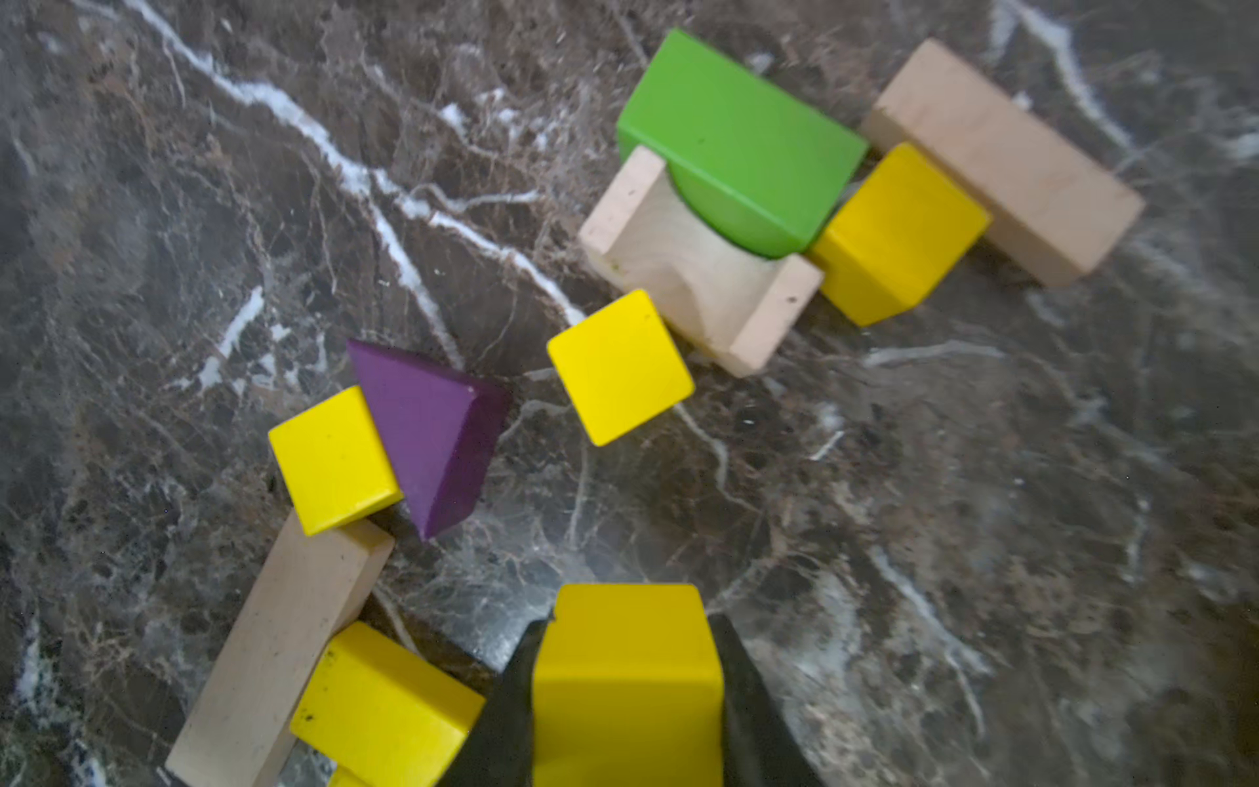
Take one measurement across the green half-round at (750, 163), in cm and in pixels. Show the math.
Actual span ≈ 6.1 cm
Edge pixels: (632, 93), (832, 211)
Apparent span = √((832 − 632)² + (211 − 93)²) = 232 px
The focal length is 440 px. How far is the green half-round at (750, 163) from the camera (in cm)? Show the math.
Depth = focal length × actual span / apparent span = 440 × 6.1 / 232 = 11.6 cm
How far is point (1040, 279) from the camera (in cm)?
13.5
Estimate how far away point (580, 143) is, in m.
0.150
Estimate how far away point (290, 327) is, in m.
0.156
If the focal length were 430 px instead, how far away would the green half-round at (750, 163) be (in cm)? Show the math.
Depth = focal length × actual span / apparent span = 430 × 6.1 / 232 = 11.3 cm
